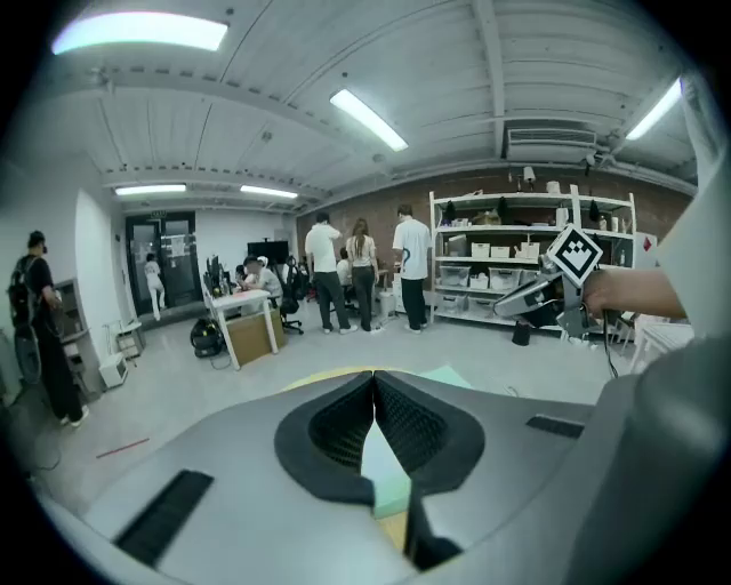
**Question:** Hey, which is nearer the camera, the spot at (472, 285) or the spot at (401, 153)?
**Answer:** the spot at (472, 285)

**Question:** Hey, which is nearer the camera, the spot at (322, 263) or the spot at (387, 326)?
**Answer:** the spot at (322, 263)

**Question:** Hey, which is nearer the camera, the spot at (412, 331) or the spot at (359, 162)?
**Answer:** the spot at (412, 331)

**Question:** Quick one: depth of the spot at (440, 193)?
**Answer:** 2.81 metres

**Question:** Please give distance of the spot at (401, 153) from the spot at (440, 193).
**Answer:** 1.00 metres

